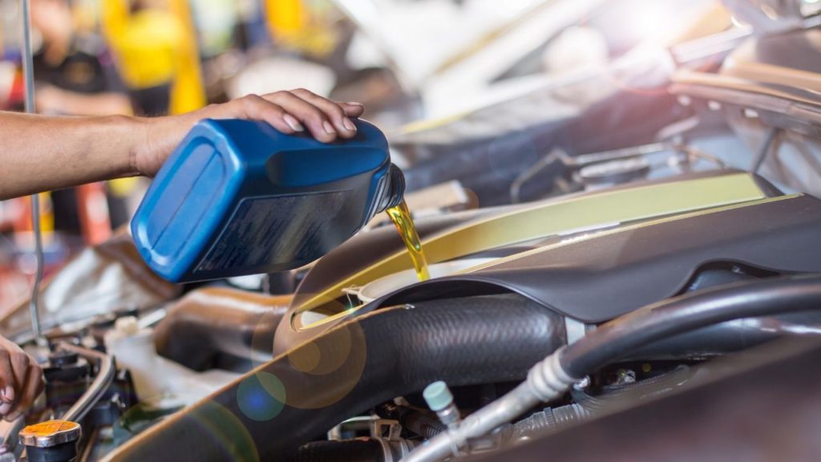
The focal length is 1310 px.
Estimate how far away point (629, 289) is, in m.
1.075
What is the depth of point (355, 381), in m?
1.104
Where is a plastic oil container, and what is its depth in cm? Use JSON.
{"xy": [260, 198], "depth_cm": 102.8}
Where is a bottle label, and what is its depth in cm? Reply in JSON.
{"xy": [277, 232], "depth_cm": 108.4}
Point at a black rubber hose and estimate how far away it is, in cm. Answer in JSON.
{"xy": [354, 377], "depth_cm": 110.4}
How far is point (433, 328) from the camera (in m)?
1.124
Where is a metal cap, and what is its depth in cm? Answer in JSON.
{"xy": [50, 433], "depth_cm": 108.1}
